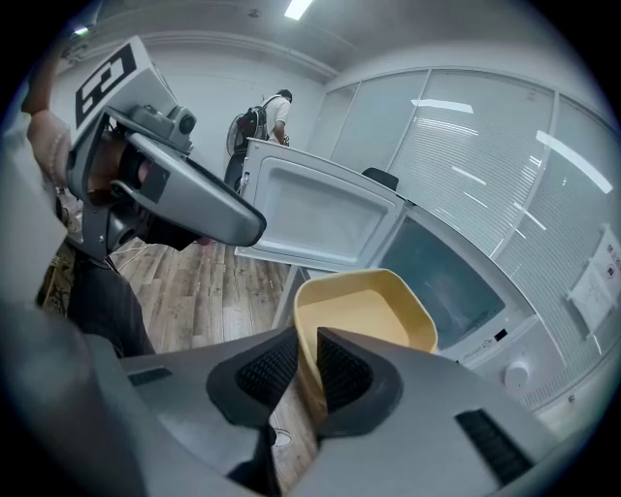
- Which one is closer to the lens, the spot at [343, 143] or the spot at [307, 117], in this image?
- The spot at [343, 143].
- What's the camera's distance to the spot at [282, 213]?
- About 0.9 ft.
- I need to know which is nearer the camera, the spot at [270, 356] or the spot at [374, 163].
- The spot at [270, 356].
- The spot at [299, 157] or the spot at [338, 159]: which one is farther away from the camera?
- The spot at [338, 159].
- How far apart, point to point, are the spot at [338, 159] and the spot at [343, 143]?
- About 0.8 ft.
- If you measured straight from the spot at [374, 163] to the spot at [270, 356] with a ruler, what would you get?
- About 5.4 ft.
